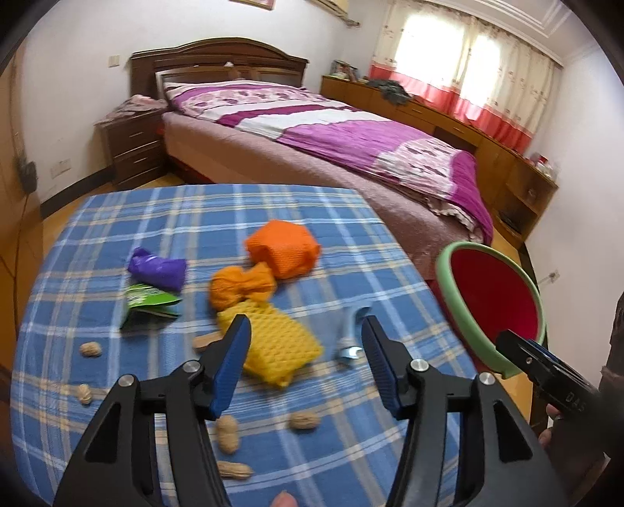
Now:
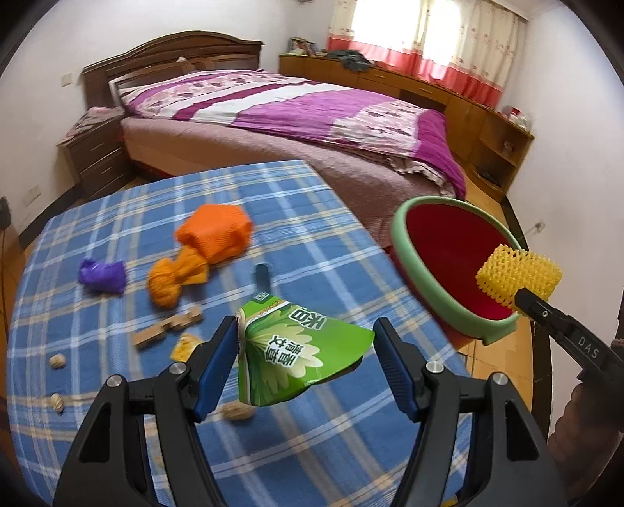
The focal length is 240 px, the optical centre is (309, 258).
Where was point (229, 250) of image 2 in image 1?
[299, 269]
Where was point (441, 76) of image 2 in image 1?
[475, 117]
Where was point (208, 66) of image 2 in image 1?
[253, 76]
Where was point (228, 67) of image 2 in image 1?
[273, 80]
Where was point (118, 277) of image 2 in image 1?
[177, 275]
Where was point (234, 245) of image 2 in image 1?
[304, 264]
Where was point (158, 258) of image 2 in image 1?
[221, 263]
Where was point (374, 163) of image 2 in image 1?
[412, 201]
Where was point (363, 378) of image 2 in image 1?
hidden
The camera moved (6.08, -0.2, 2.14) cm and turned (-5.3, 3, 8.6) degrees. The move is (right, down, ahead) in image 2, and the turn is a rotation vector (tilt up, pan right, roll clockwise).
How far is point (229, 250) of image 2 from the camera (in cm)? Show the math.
In image 1: (299, 269)
Lens distortion: small
Without the rotation = (299, 269) rotated by (5.3, -3, -8.6) degrees = (287, 249)
Shift in x = 287 - 229 = 58 px
Pixels from centre = 287 - 309 = -22 px
Depth = (focal length * move right - pixels from centre * move ahead) / shift = (240 * 6.08 - (-22) * 2.14) / 58 = (1459.2 - (-47.08)) / 58 = 1506.28 / 58 = 26.0 cm
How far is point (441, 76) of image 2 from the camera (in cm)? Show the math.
In image 1: (475, 117)
Lens distortion: too large to triangulate
Estimated depth ≈ 205.7 cm
